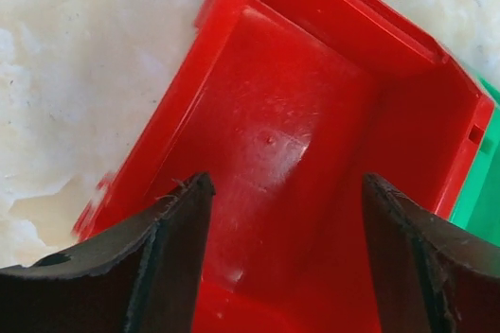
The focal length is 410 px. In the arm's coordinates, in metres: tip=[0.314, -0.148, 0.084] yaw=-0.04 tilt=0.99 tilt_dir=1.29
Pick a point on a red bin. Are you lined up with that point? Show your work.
Red bin: at (284, 93)
Where the gripper would land, going straight down: (242, 176)
Offset right in the picture ≈ 0.022 m
Offset up in the picture ≈ 0.045 m
Picture right, in the arm's axes = (cos(yaw), sin(yaw)) = (cos(-0.04), sin(-0.04)) = (0.999, -0.040)
Picture up, in the arm's axes = (-sin(yaw), cos(yaw)) = (0.040, 0.999)
Move = offset right × picture right + offset up × picture up = 0.022 × (0.999, -0.040) + 0.045 × (0.040, 0.999) = (0.024, 0.044) m
New position = tip + move = (0.314, -0.148) + (0.024, 0.044) = (0.338, -0.104) m
Distance to move = √(0.024² + 0.044²) = 0.050 m
Lined up (within 0.02 m)? 0.050 ≥ 0.02, so no
